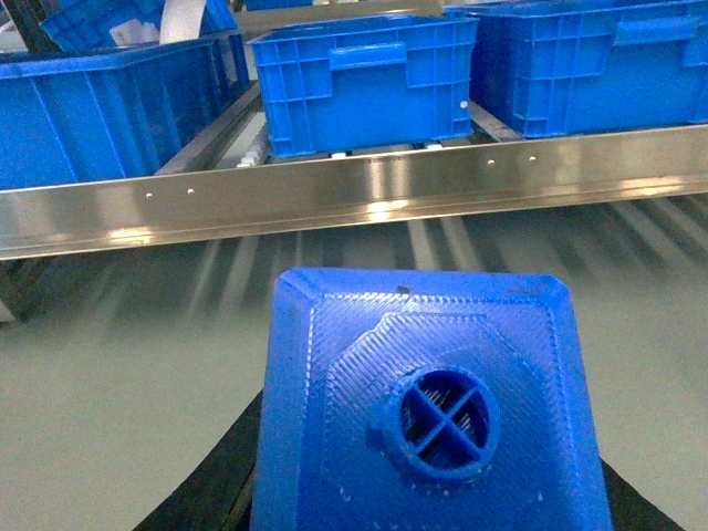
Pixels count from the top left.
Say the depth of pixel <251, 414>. 0.078 meters.
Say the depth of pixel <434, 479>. 0.061 meters.
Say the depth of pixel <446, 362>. 0.064 meters.
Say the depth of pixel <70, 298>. 1.057 meters.
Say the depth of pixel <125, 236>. 0.668 meters.
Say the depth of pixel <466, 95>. 0.652 meters.
